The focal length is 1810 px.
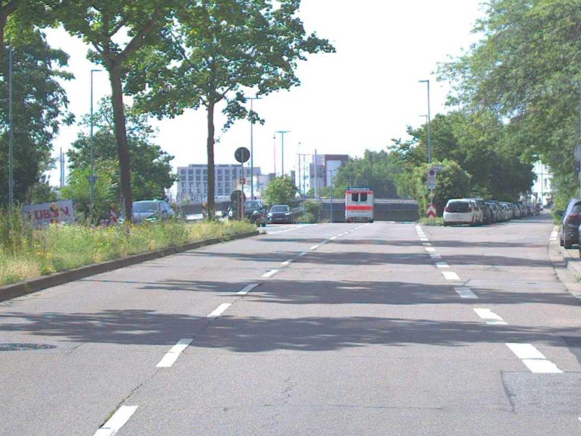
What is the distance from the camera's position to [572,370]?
15778 mm

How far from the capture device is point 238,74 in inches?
2394

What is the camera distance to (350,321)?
71.8 feet

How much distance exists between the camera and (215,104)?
6626 cm

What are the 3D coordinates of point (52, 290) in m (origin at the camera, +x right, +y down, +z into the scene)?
(-3.65, 1.10, 27.80)

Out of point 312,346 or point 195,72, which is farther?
point 195,72

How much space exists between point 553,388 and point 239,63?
48396mm

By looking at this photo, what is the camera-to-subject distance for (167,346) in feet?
58.7

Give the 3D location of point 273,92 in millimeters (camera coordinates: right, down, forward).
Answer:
(-579, -4292, 62352)

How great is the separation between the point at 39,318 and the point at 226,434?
10386 mm

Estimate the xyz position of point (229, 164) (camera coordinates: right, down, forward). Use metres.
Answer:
(-2.13, -1.87, 63.35)

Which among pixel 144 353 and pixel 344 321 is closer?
pixel 144 353

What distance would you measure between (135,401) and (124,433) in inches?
68.6

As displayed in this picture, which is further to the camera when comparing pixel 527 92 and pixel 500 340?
pixel 527 92

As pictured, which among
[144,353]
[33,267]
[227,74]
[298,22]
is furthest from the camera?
[298,22]

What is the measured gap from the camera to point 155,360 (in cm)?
1664

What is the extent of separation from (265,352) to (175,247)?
87.9 feet

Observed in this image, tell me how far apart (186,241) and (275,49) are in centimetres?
1626

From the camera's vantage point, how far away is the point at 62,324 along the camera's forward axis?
20.7 metres

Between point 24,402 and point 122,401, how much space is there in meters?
0.72

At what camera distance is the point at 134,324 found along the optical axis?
2078 cm

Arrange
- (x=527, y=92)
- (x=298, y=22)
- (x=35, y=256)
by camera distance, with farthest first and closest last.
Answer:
1. (x=527, y=92)
2. (x=298, y=22)
3. (x=35, y=256)

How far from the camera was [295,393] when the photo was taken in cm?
1386
